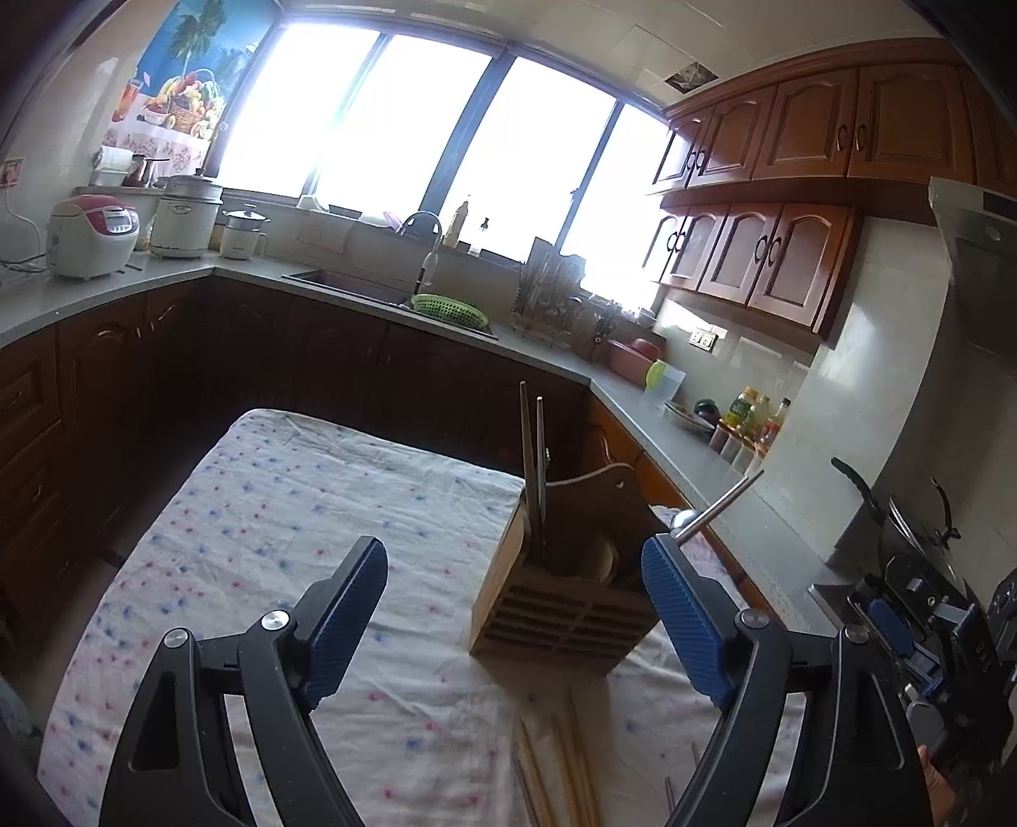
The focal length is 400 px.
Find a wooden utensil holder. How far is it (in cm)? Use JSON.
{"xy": [531, 612], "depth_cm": 27.7}
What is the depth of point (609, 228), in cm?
183.0
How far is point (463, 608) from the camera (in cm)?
34.7
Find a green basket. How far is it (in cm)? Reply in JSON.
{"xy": [432, 305], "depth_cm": 136.4}
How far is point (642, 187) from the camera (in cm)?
173.1
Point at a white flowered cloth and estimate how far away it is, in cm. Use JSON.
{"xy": [414, 730], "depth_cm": 21.6}
